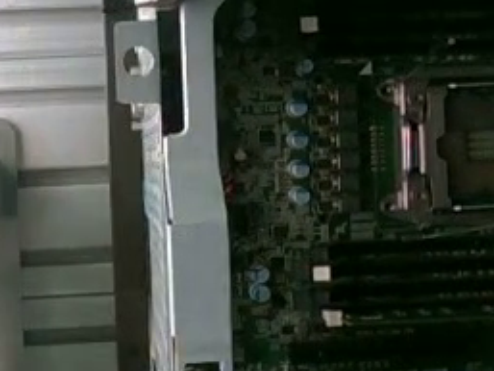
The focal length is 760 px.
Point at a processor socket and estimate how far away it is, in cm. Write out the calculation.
Pixel: (483, 133)
Opposite edges: (479, 65), (483, 221)
Span in the image = √((483 - 479)² + (221 - 65)²) = 156 px
Physical span ≈ 7.4 cm
Depth = focal length · physical span / span in the image = 760 · 7.4 / 156 = 36.1 cm
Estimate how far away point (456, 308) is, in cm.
36.0
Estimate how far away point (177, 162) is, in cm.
22.3
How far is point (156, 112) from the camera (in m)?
0.229
